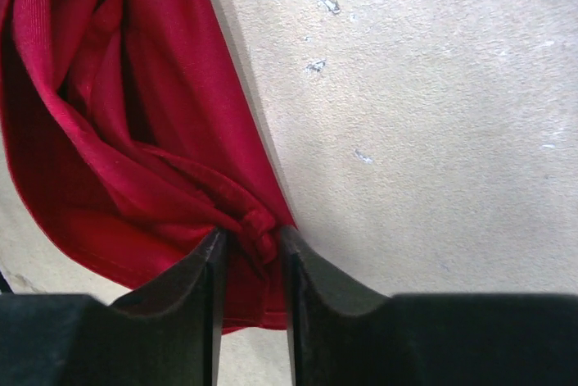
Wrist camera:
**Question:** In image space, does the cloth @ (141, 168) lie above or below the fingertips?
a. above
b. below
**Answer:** a

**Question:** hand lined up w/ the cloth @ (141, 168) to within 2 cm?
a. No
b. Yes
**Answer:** a

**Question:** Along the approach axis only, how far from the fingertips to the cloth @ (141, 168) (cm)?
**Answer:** 1.8 cm

